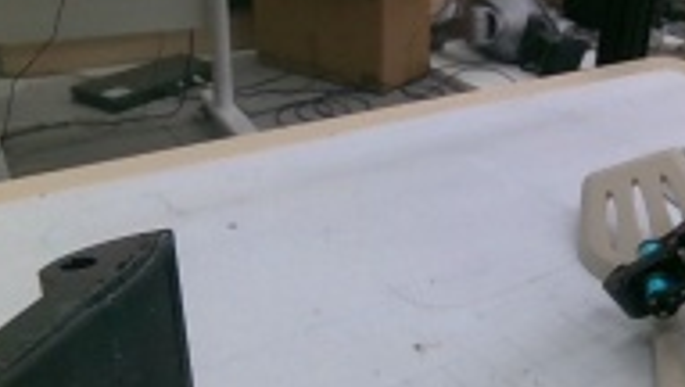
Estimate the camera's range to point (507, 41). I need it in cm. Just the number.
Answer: 256.4
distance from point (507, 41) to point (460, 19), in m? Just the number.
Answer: 0.195
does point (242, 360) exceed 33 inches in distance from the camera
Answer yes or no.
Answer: no
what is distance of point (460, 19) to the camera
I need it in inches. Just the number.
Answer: 104.9
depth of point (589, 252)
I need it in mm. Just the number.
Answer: 436
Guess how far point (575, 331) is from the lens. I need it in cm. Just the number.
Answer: 37.6
